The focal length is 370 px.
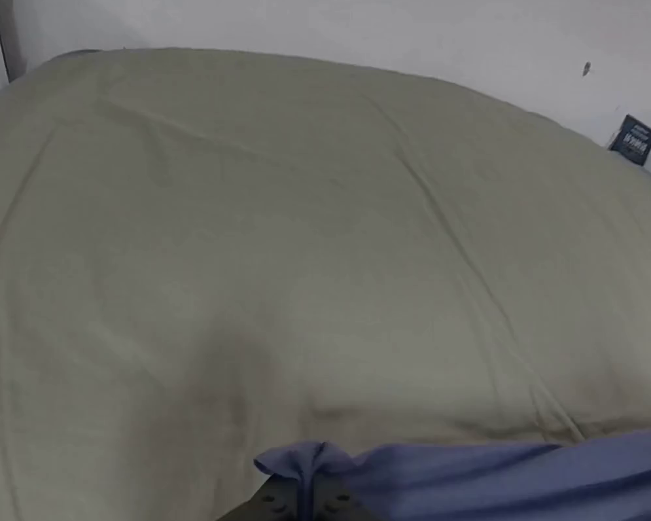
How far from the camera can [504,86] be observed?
88.4 centimetres

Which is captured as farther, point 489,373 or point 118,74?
point 118,74

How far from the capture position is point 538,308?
0.999 feet

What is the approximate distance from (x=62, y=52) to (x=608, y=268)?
1.31m

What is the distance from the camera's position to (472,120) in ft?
2.08

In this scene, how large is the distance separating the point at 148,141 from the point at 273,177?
16.7 cm

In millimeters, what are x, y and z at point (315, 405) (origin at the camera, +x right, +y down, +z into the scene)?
(-6, 86, 209)

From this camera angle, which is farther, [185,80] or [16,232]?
[185,80]

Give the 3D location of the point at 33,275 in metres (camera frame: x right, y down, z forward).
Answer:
(-0.235, 0.003, 0.240)

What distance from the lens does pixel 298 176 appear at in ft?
1.23

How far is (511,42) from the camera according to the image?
80.0cm

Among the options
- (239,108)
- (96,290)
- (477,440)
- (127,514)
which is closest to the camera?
(127,514)

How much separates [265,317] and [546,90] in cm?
105.9

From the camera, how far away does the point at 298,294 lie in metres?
0.27

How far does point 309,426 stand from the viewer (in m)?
0.20

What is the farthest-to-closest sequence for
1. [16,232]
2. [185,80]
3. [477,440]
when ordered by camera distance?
[185,80], [16,232], [477,440]

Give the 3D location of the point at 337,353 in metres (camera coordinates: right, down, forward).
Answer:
(0.008, 0.060, 0.237)

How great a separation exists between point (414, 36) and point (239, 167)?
0.72 metres

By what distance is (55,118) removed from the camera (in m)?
0.43

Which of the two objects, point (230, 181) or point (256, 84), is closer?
point (230, 181)

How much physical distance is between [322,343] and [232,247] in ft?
0.36

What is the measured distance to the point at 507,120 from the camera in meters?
0.70

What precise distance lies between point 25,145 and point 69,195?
18.2 centimetres
